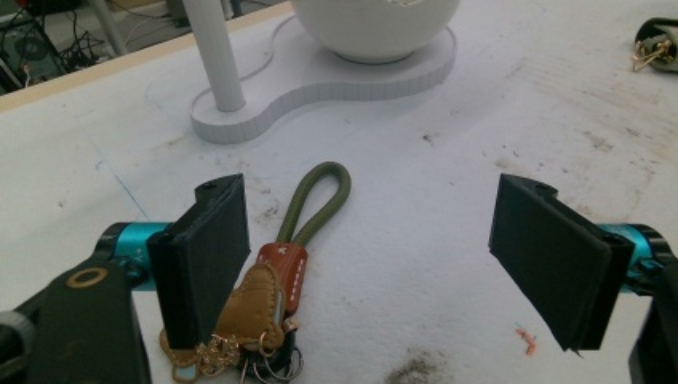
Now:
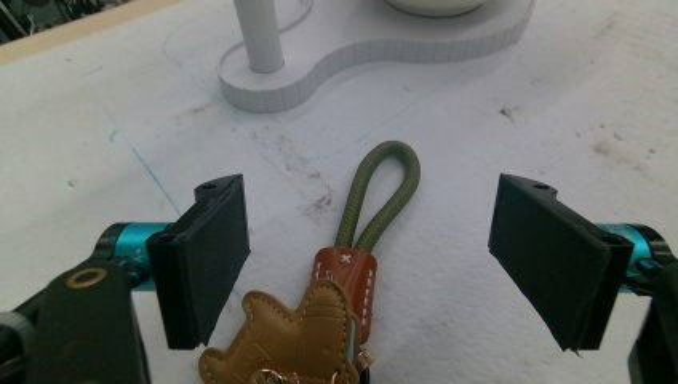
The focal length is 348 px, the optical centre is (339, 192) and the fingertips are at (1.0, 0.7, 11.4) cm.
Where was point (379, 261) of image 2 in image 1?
[311, 254]
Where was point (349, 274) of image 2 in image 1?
[284, 262]
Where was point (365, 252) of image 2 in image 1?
[299, 246]
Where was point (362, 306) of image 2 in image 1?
[292, 286]
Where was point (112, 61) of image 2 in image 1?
[101, 105]
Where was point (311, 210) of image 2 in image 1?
[260, 218]
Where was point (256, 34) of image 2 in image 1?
[221, 80]
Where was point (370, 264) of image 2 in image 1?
[301, 255]
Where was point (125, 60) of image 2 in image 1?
[112, 104]
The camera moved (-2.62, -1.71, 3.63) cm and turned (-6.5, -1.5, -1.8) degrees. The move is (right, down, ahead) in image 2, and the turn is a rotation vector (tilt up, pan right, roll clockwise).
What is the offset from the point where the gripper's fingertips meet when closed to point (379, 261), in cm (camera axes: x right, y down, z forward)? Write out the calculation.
In image 1: (311, 254)
Lens distortion: small
Corrected for the turn = (311, 254) rotated by (6.5, 1.5, 1.8) degrees = (319, 213)
Parallax in x = 319 - 379 = -60 px
Pixels from centre = 319 - 339 = -20 px
Depth = (focal length * move right - pixels from centre * move ahead) / parallax = (348 * (-2.62) - (-20) * 3.63) / (-60) = (-911.76 - (-72.6)) / (-60) = -839.16 / (-60) = 14.0 cm
Right of the camera = (x - centre x) * depth / focal length = (379 - 339) * 14.0 / 348 = 1.6 cm
Down from the camera = (y - centre y) * depth / focal length = (261 - 192) * 14.0 / 348 = 2.8 cm
From the fingertips = (right, down, depth) - fingertips = (1.6, 2.8, 14.0) - (1.0, 0.7, 11.4) = (0.6, 2.1, 2.6) cm
Between the fingers? no
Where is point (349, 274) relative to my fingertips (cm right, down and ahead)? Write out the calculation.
In image 1: (284, 262)
Lens distortion: small
Corrected for the turn = (284, 262) rotated by (6.5, 1.5, 1.8) degrees = (293, 220)
Parallax in x = 293 - 349 = -56 px
Pixels from centre = 293 - 339 = -46 px
Depth = (focal length * move right - pixels from centre * move ahead) / parallax = (348 * (-2.62) - (-46) * 3.63) / (-56) = (-911.76 - (-166.98)) / (-56) = -744.78 / (-56) = 13.3 cm
Right of the camera = (x - centre x) * depth / focal length = (349 - 339) * 13.3 / 348 = 0.4 cm
Down from the camera = (y - centre y) * depth / focal length = (274 - 192) * 13.3 / 348 = 3.1 cm
From the fingertips = (right, down, depth) - fingertips = (0.4, 3.1, 13.3) - (1.0, 0.7, 11.4) = (-0.6, 2.4, 1.9) cm
Between the fingers? no
